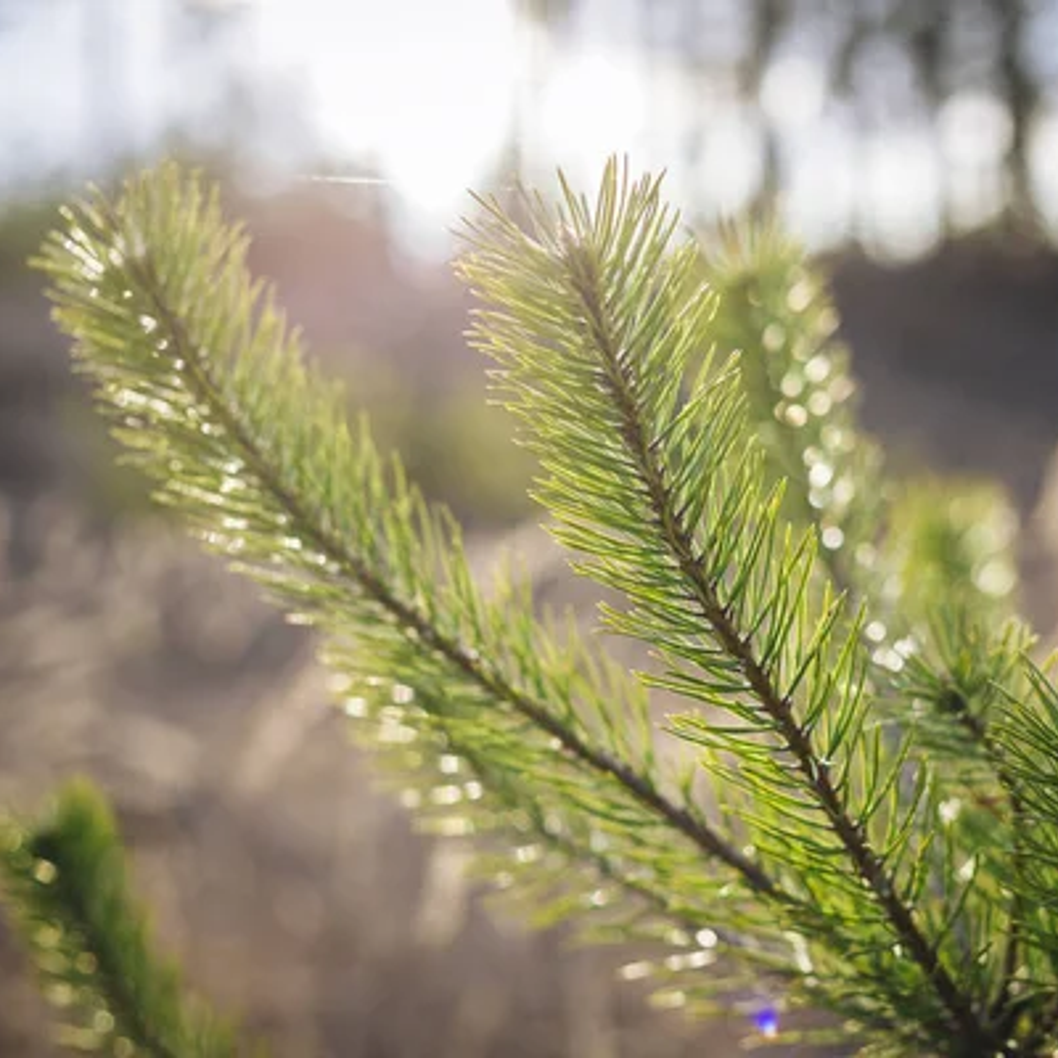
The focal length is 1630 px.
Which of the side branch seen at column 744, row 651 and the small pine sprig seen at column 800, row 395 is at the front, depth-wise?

the side branch

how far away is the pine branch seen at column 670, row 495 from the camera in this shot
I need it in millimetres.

roughly 383 millimetres

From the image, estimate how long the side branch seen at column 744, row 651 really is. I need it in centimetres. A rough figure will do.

roughly 21 centimetres

